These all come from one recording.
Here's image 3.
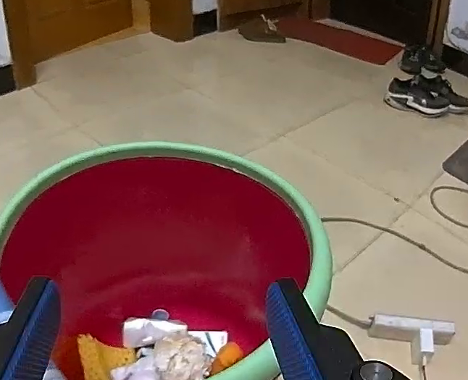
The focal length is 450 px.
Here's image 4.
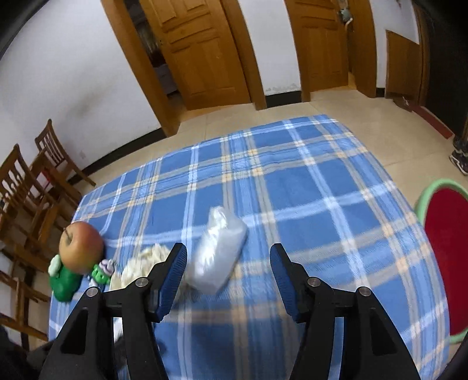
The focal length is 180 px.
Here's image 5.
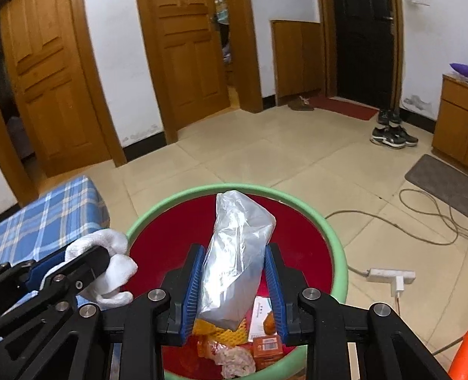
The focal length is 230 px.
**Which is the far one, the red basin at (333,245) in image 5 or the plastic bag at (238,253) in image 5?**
the red basin

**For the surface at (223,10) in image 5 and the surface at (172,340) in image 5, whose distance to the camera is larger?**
the surface at (223,10) in image 5

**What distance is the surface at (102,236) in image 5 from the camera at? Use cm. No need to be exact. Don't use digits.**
fourteen centimetres

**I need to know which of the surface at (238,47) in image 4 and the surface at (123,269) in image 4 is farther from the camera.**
the surface at (238,47) in image 4

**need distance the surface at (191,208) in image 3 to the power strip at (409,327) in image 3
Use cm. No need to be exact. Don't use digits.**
sixty-three centimetres

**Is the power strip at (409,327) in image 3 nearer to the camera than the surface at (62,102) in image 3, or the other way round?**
the power strip at (409,327) in image 3

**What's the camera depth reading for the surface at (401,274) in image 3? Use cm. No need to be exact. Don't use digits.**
one hundred centimetres

